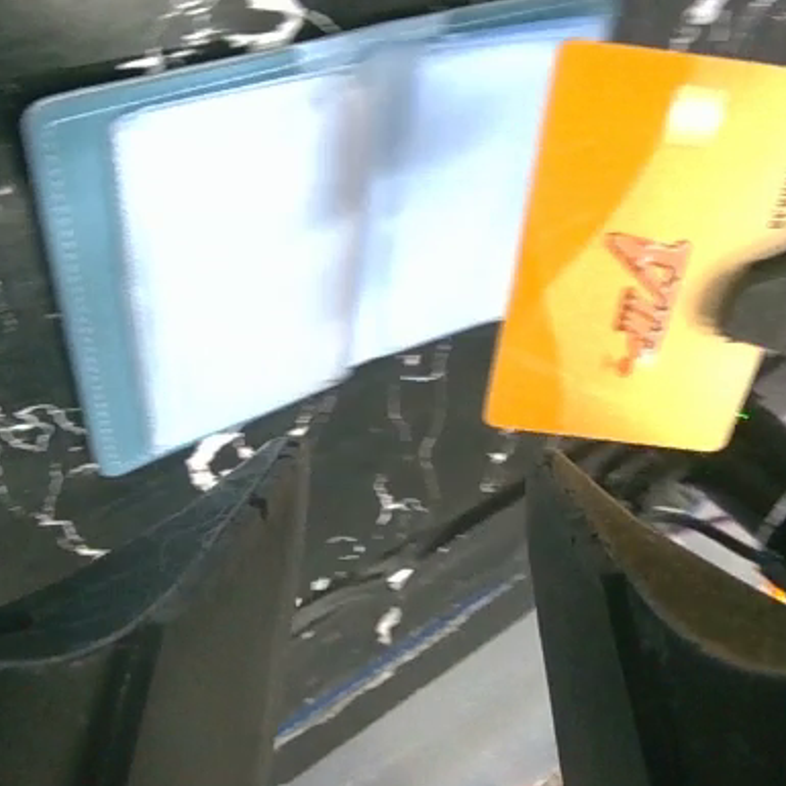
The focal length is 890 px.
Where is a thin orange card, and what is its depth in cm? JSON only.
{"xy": [697, 139], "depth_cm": 15.8}
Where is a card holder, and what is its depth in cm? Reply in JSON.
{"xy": [280, 188], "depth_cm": 20.3}
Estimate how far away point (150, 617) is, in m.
0.07
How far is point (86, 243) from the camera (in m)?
0.18
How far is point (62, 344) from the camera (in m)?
0.20
